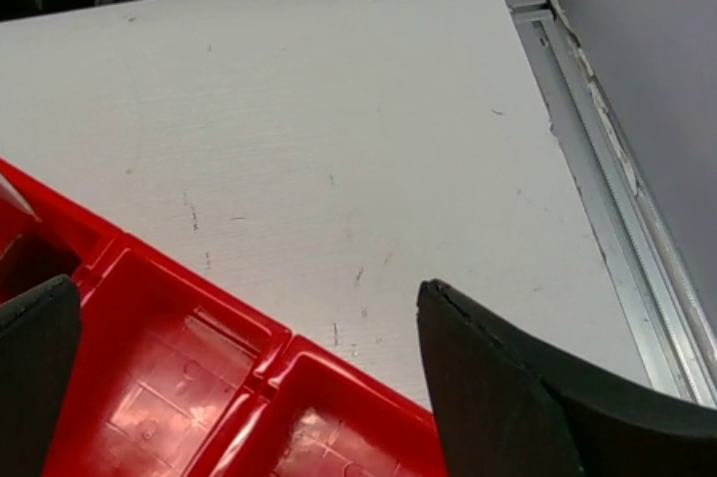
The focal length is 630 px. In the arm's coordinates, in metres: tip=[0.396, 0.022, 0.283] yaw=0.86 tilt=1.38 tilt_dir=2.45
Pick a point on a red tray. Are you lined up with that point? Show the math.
Red tray: at (226, 463)
Where the gripper would land if it went straight down: (309, 454)
Offset right in the image: about -0.038 m
Offset up in the image: about -0.014 m
Image right, in the arm's axes = (cos(yaw), sin(yaw)) = (cos(0.86), sin(0.86)) = (0.652, 0.758)
Image up, in the arm's axes = (-sin(yaw), cos(yaw)) = (-0.758, 0.652)
Move = offset right * image right + offset up * image up = -0.038 * (0.652, 0.758) + (-0.014) * (-0.758, 0.652) = (-0.014, -0.038) m
New position = tip + move = (0.396, 0.022) + (-0.014, -0.038) = (0.382, -0.016) m
Length of the move = sqrt((-0.014)^2 + (-0.038)^2) = 0.040 m
Lined up (within 0.02 m)? 0.040 >= 0.02, so no
